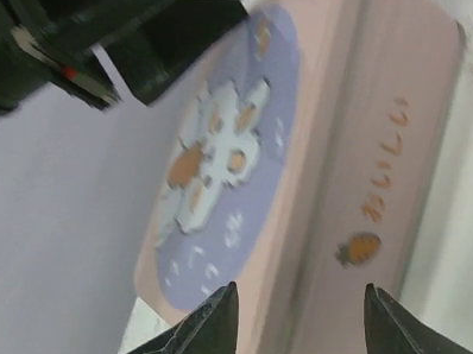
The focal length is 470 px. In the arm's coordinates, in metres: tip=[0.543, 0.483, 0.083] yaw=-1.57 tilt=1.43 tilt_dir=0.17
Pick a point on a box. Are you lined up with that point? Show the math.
Box: pixel (296, 188)
Where the gripper would land if lowered vertically: (427, 333)
Offset right in the image ~ -0.005 m
Offset up in the image ~ 0.046 m
Image right, in the arm's axes = (cos(yaw), sin(yaw)) = (cos(-1.57), sin(-1.57)) = (0.001, -1.000)
Image up, in the arm's axes = (-sin(yaw), cos(yaw)) = (1.000, 0.001)
Move = offset right * image right + offset up * image up = -0.005 * (0.001, -1.000) + 0.046 * (1.000, 0.001) = (0.046, 0.005) m
New position = tip + move = (0.543, 0.483) + (0.046, 0.005) = (0.589, 0.488) m
Distance to move = sqrt(0.046**2 + 0.005**2) = 0.046 m
Lined up (within 0.02 m)? 0.046 >= 0.02, so no
